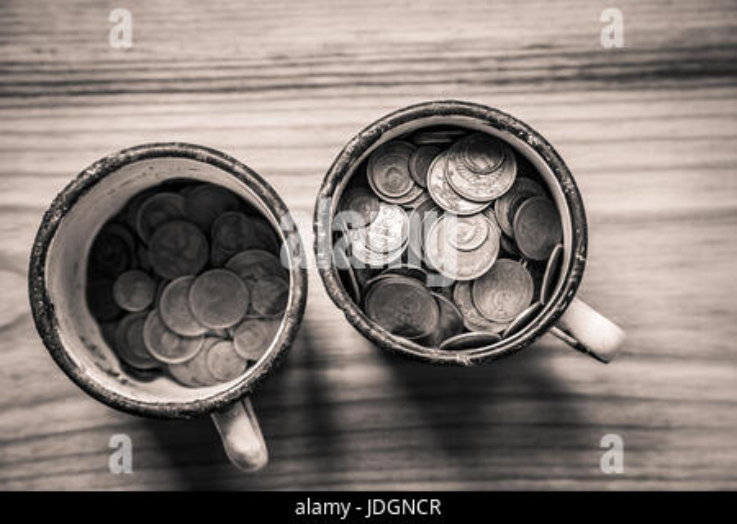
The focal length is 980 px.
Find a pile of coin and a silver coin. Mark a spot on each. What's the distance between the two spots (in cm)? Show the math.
Pile of coin: pixel (449, 238), depth ≈ 32.5 cm
Silver coin: pixel (461, 257), depth ≈ 32.5 cm
Difference in the image plane ≈ 0.8 cm
Depth difference = 32.5 − 32.5 = 0.0 cm
Total distance = √(difference in the image plane² + depth difference²) = √(0.8² + 0.0²) = 0.8 cm
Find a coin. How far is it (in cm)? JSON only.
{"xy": [402, 307], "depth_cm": 32.2}
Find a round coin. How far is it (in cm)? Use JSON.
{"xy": [480, 180], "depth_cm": 32.6}
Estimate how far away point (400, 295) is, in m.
0.322
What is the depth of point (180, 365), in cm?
33.7
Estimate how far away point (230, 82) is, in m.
0.361
